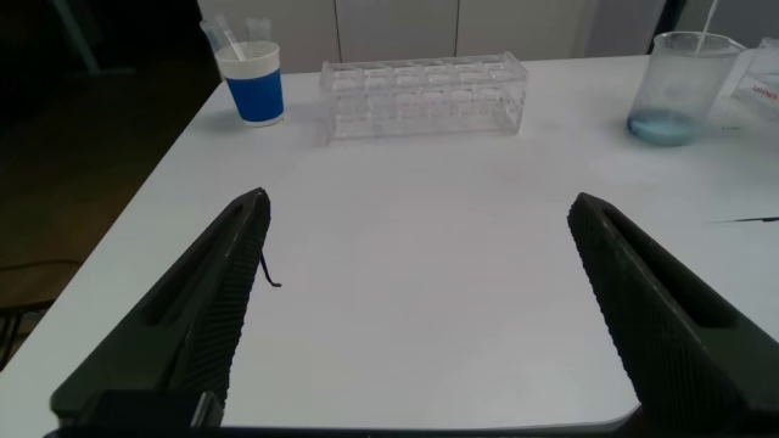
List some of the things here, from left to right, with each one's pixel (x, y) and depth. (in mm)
- blue and white paper cup: [255, 83]; 480 mm
- clear plastic container: [487, 93]; 463 mm
- clear plastic beaker: [685, 73]; 395 mm

